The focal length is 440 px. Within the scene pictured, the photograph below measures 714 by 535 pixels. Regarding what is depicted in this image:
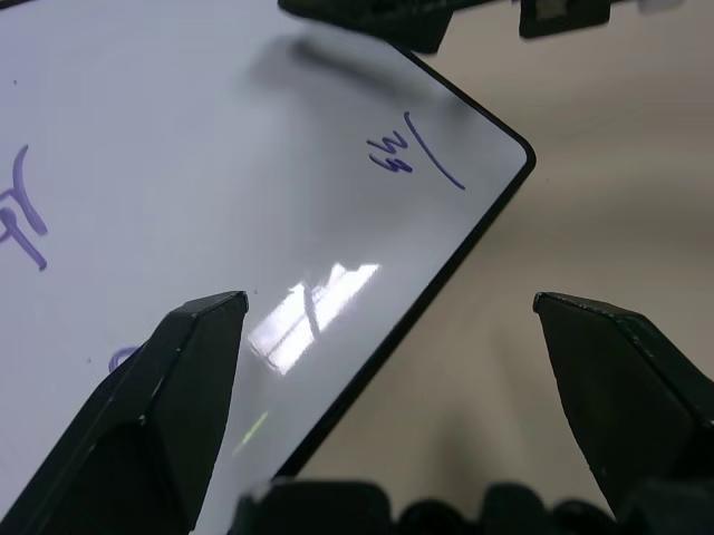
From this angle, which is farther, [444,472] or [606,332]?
[444,472]

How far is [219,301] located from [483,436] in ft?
0.314

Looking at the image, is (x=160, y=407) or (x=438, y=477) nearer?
(x=160, y=407)

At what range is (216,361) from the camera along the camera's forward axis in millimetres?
82

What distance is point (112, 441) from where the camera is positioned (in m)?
0.058

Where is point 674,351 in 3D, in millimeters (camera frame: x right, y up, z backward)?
(50, -13, -69)

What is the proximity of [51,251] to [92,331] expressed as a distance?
3.1cm

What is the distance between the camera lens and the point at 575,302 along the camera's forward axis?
90mm

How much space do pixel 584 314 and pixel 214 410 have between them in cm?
7.2

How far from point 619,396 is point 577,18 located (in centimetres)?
12.0

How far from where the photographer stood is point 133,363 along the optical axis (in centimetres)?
6.8

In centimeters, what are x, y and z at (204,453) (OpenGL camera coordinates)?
(-2.6, -3.2, -7.5)

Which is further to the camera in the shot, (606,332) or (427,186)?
(427,186)

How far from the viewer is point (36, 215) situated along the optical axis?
14.2 centimetres

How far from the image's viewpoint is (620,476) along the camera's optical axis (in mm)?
72

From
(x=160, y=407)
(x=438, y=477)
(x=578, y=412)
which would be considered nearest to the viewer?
(x=160, y=407)

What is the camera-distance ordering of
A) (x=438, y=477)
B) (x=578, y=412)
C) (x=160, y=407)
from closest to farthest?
1. (x=160, y=407)
2. (x=578, y=412)
3. (x=438, y=477)

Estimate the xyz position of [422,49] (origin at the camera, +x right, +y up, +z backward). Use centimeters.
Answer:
(2.3, 7.7, -15.5)

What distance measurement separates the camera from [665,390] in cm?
6.3

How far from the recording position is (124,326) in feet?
0.430

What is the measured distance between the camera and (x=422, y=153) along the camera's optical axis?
0.591 feet

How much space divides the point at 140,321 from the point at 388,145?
0.113 meters

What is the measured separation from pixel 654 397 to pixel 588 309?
0.022 m
